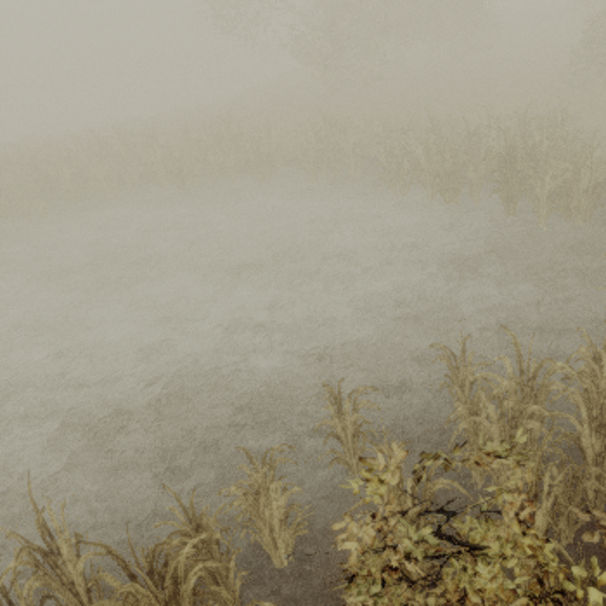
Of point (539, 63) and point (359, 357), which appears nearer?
point (359, 357)

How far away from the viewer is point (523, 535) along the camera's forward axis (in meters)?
2.64

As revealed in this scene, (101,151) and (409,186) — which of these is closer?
(409,186)

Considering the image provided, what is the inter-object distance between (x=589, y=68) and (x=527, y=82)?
2.66 metres

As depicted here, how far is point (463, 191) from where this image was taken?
14616 mm

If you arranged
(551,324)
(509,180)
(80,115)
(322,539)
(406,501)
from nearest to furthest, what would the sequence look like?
1. (406,501)
2. (322,539)
3. (551,324)
4. (509,180)
5. (80,115)

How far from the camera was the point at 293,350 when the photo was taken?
32.0ft

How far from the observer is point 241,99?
31049 mm

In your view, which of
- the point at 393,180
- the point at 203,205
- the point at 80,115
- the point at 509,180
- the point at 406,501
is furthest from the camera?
the point at 80,115

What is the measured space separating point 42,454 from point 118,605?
15.3ft

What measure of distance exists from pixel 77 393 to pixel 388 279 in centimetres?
604

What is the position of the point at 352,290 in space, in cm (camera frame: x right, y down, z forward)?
(104, -27, 1119)

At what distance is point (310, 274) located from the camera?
12182 mm

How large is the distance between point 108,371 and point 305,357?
363 cm

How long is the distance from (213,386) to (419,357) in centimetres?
338

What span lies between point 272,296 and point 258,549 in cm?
599

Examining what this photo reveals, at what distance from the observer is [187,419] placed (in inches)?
343

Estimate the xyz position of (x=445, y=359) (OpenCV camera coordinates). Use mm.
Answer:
(1844, 716, 6947)

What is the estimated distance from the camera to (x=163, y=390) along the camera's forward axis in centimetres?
954

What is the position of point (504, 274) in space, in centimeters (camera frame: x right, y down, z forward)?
(397, -56, 1046)

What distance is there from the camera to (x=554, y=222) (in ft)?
39.1

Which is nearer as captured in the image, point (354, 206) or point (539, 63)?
point (354, 206)

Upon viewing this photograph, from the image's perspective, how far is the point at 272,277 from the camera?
12413 millimetres
